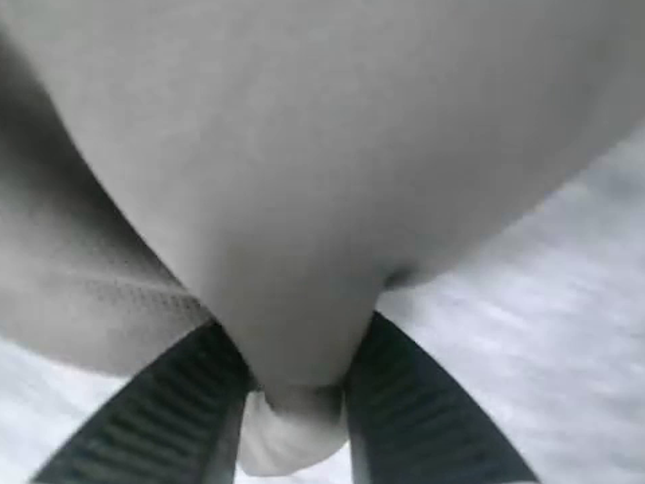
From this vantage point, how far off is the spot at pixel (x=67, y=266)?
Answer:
122 mm.
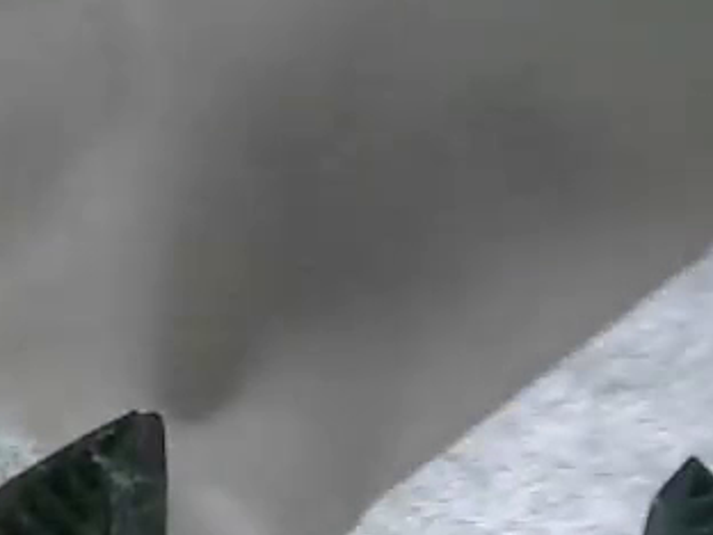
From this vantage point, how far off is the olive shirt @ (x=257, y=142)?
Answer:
149 mm.
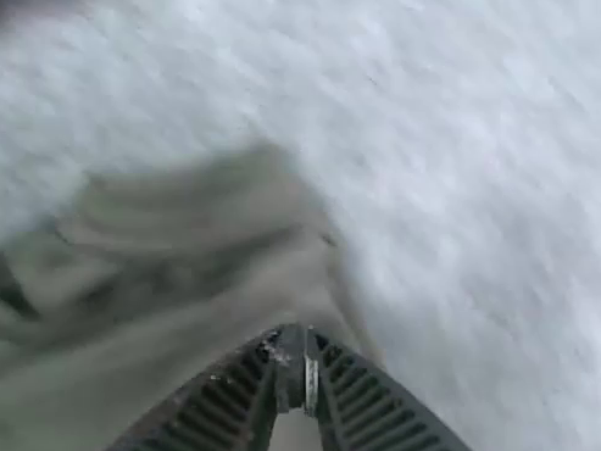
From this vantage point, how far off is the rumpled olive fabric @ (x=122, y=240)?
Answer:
163 mm.
